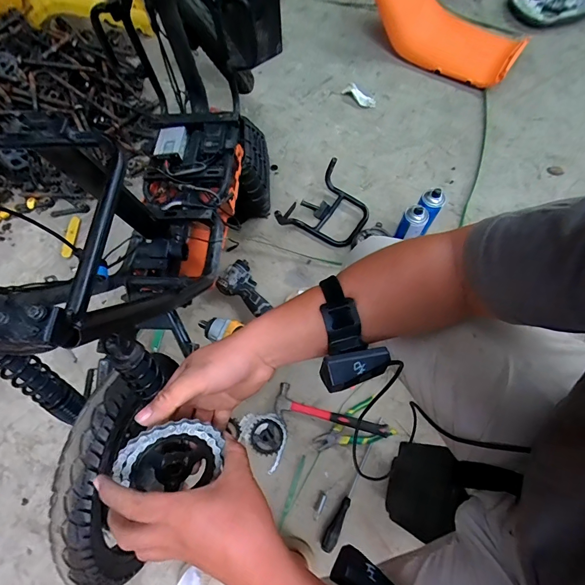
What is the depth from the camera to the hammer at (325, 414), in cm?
81.2
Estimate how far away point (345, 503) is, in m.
0.765
